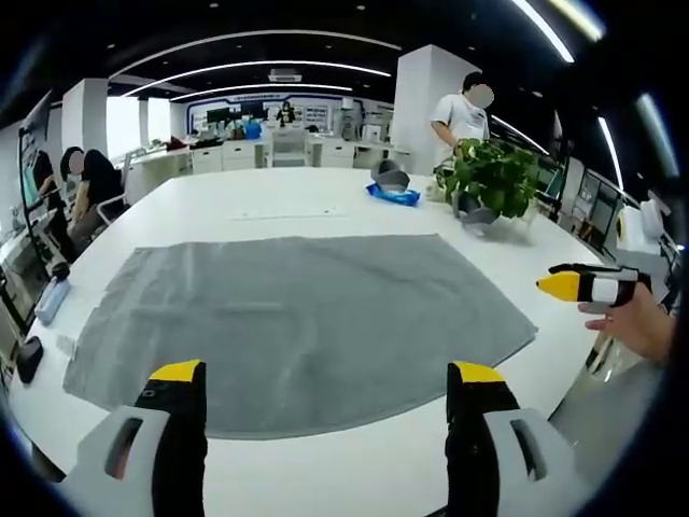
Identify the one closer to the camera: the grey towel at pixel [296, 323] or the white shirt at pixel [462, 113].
grey towel
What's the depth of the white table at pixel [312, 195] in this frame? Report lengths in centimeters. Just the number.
67.2
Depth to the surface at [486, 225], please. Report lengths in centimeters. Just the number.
54.6
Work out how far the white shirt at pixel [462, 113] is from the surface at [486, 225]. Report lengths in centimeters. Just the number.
119.8
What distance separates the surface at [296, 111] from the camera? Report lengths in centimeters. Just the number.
535.9
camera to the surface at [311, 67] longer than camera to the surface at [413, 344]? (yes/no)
Yes.
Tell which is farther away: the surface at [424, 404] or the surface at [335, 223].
surface at [335, 223]
